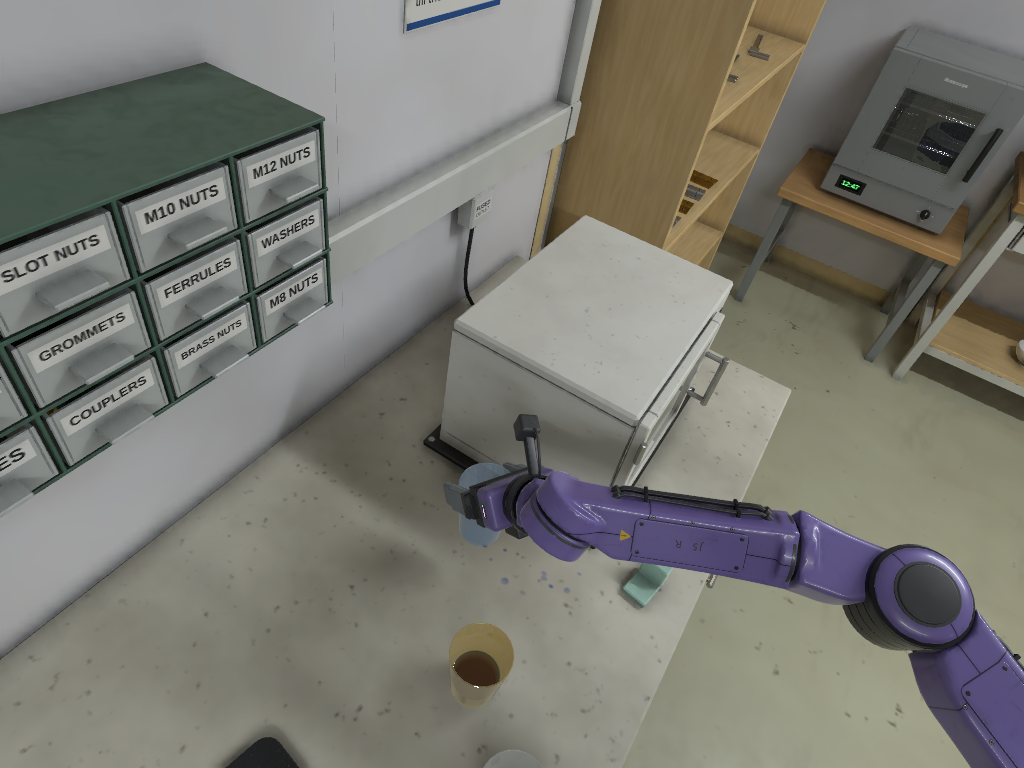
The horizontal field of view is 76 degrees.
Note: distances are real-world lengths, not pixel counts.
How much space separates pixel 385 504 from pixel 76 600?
421mm

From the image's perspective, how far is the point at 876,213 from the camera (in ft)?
8.961

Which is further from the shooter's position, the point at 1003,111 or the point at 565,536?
the point at 1003,111

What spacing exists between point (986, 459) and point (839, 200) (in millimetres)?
1212

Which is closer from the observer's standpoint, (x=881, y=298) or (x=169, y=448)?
(x=169, y=448)

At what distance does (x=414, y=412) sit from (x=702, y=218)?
1621mm

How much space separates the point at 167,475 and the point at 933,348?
2987mm

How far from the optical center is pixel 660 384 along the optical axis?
918mm

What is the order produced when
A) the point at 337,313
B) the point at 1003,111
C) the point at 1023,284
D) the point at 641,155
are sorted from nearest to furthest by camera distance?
the point at 337,313 < the point at 641,155 < the point at 1003,111 < the point at 1023,284

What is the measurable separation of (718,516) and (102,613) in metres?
0.783

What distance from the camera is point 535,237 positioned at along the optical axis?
164.3 centimetres

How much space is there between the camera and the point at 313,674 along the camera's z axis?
33.09 inches

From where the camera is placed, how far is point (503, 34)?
109.4 centimetres

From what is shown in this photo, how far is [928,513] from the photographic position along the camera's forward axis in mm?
2398

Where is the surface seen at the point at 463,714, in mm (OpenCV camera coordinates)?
(-62, 421, 834)

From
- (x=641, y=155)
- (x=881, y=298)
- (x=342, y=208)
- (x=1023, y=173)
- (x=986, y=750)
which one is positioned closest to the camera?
(x=986, y=750)

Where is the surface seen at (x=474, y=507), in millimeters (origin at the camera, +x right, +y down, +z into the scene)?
(-44, 146, 777)

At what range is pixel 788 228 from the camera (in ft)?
11.154

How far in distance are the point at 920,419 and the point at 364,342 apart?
8.384 feet

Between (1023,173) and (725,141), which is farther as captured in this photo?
(1023,173)

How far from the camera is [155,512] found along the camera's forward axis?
3.018 ft

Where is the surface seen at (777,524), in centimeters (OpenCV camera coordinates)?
(26.0, 13.8, 64.3)

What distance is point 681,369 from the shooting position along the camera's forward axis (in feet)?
3.128
